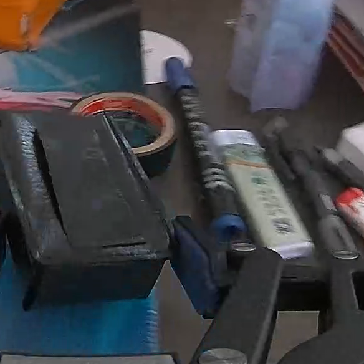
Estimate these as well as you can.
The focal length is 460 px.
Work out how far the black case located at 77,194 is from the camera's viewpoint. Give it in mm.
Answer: 125 mm
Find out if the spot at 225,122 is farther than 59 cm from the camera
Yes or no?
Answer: No
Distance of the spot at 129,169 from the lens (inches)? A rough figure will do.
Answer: 5 in
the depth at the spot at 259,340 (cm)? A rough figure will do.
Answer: 7 cm
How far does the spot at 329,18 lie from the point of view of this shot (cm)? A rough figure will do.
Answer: 26 cm
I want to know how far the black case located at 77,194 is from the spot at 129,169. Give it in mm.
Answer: 19 mm
